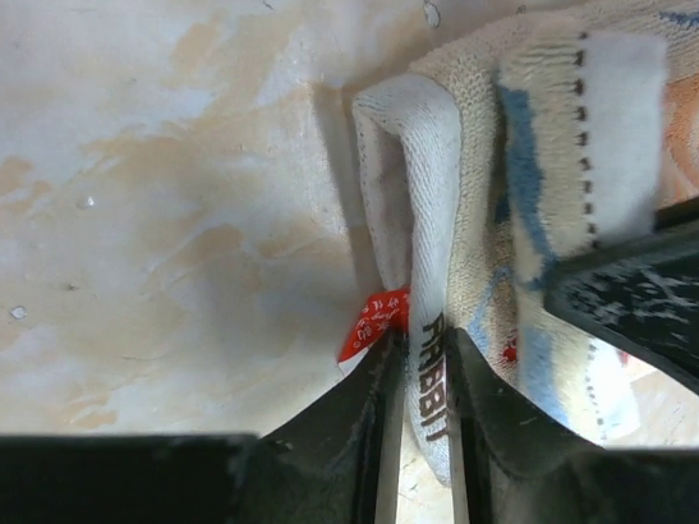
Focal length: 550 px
nearest to cam (the spot at pixel x=674, y=430|the spot at pixel x=202, y=432)	spot at pixel x=202, y=432
the spot at pixel x=431, y=476/the spot at pixel x=254, y=326 farther from lens	spot at pixel x=431, y=476
the spot at pixel x=118, y=326 depth estimate (inches)	5
